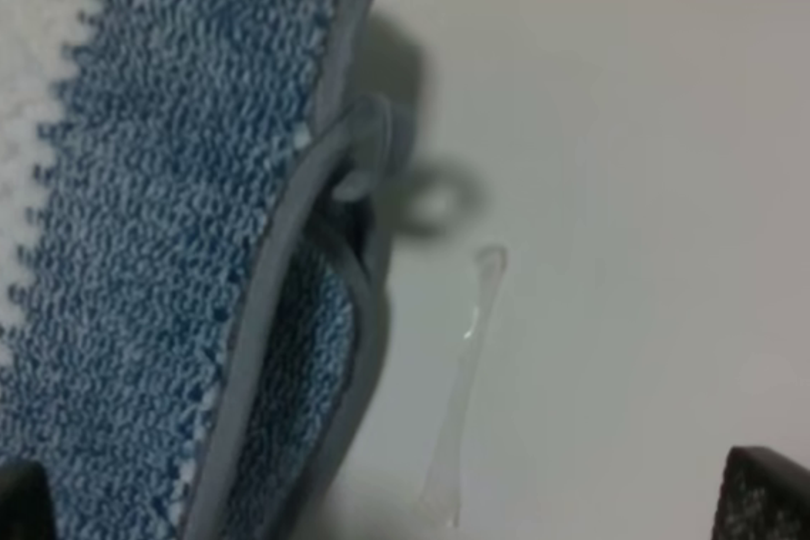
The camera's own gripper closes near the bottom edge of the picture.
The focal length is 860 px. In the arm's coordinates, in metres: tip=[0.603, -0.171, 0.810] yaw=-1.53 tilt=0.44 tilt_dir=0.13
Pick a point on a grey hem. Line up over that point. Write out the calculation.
Grey hem: pixel (281, 240)
Where the gripper would land: (383, 451)
Gap right in the image ≈ -0.020 m
Gap up in the image ≈ 0.046 m
Image right, in the arm's axes = (cos(yaw), sin(yaw)) = (cos(-1.53), sin(-1.53)) = (0.041, -0.999)
Image up, in the arm's axes = (-sin(yaw), cos(yaw)) = (0.999, 0.041)
Move = gap right × image right + gap up × image up = -0.020 × (0.041, -0.999) + 0.046 × (0.999, 0.041) = (0.045, 0.022) m
Target = tip + move = (0.603, -0.171) + (0.045, 0.022) = (0.648, -0.149) m
Distance to move = √(0.045² + 0.022²) = 0.050 m
Already lined up (within 0.02 m)? 0.050 ≥ 0.02, so no
